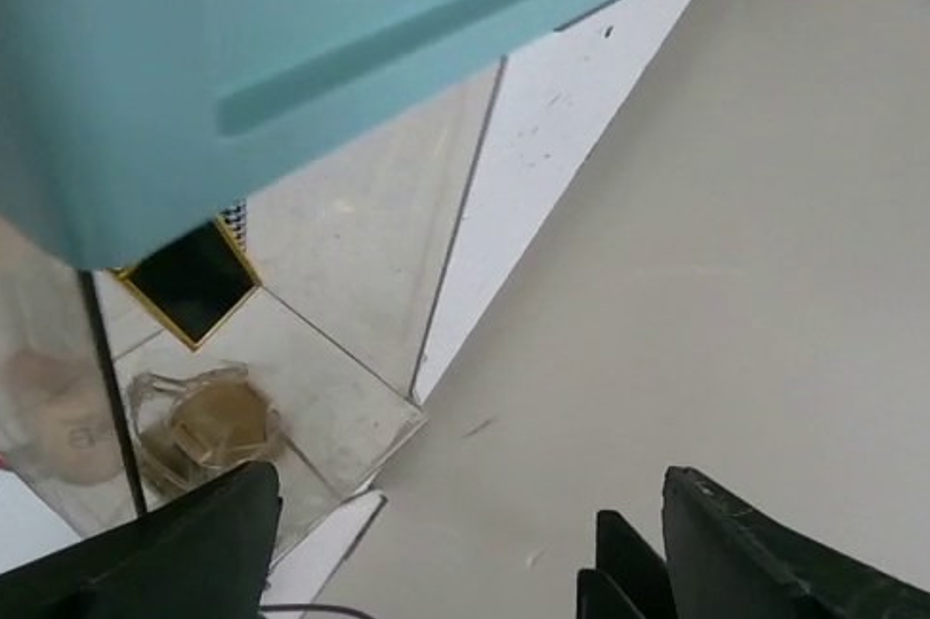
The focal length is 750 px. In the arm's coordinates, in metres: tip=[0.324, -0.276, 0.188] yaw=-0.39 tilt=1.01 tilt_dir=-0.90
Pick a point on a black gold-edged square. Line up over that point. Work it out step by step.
Black gold-edged square: at (199, 279)
Spot straight below the gripper: (210, 294)
Gap right in the image ≈ 0.001 m
Gap up in the image ≈ 0.006 m
Image right, in the arm's axes = (cos(yaw), sin(yaw)) = (cos(-0.39), sin(-0.39)) = (0.925, -0.380)
Image up, in the arm's axes = (-sin(yaw), cos(yaw)) = (0.380, 0.925)
Move = gap right × image right + gap up × image up = 0.001 × (0.925, -0.380) + 0.006 × (0.380, 0.925) = (0.003, 0.005) m
New position = tip + move = (0.324, -0.276) + (0.003, 0.005) = (0.327, -0.271) m
Length of the move = √(0.003² + 0.005²) = 0.006 m
Lined up already (within 0.02 m)? 0.006 < 0.02, so yes
